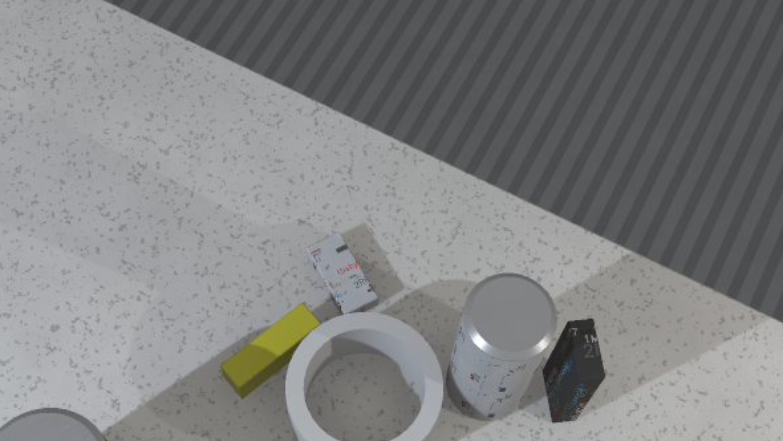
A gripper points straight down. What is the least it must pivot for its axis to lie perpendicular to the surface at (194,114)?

0 deg

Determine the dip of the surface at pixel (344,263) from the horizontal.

0 deg

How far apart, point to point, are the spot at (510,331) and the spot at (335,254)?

7.2 inches

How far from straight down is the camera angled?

25 deg

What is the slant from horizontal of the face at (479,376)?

90 deg

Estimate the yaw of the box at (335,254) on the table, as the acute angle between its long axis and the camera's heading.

34 deg

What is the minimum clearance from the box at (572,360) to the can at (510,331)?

0.5 inches

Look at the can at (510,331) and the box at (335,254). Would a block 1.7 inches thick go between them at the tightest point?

Yes

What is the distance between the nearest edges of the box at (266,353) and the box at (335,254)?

0.7 inches

